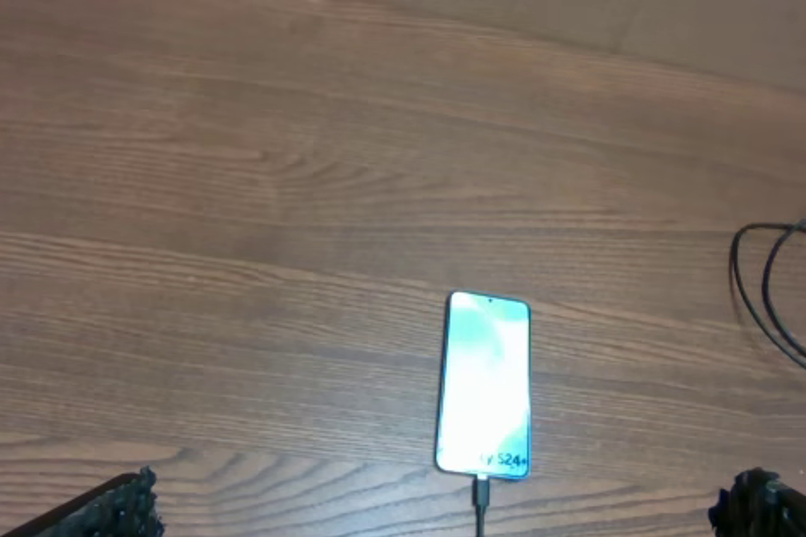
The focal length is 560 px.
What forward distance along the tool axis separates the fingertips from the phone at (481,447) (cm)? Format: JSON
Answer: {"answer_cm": 27.9}
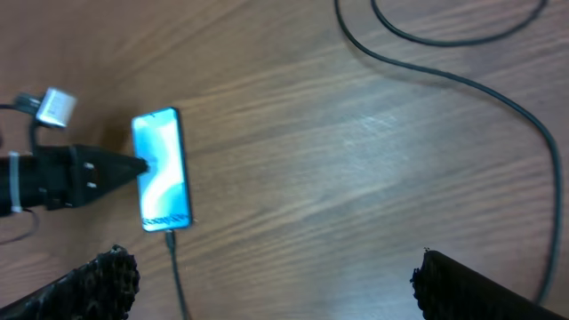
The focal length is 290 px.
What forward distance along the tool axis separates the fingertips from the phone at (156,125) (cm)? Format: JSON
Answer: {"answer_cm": 29.9}
